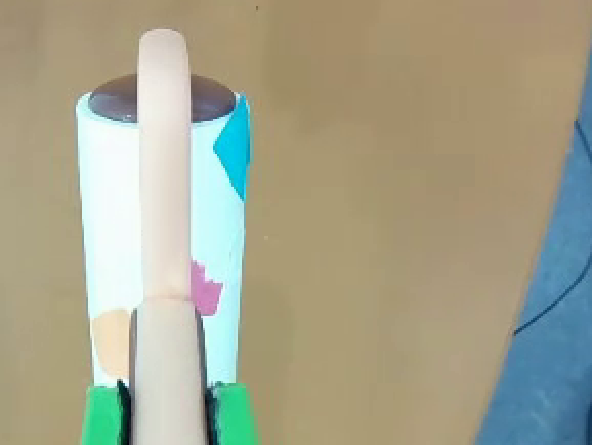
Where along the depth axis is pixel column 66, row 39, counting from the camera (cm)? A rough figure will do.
Roughly 38 cm.
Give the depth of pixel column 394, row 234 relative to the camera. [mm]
That's 435 mm.
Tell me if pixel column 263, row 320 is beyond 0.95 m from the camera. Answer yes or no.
no
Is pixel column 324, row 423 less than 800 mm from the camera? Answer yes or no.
yes
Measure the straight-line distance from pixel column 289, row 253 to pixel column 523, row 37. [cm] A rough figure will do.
About 19 cm.
